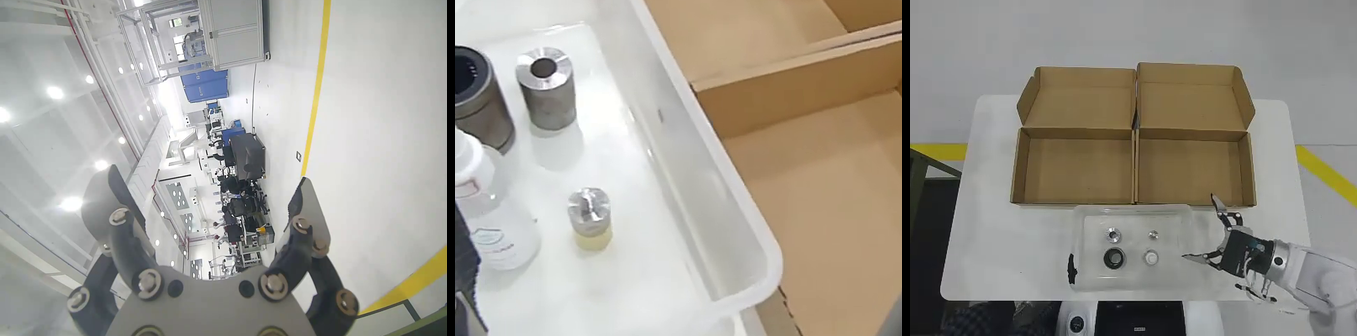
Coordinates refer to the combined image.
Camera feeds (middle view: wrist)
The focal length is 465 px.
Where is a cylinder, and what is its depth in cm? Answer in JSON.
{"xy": [548, 90], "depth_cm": 31.2}
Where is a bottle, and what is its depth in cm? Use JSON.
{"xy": [475, 200], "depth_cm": 22.3}
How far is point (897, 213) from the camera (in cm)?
34.9
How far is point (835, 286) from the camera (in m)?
0.315
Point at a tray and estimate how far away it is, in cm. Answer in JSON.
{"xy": [674, 85], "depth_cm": 26.5}
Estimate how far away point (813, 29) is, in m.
0.436
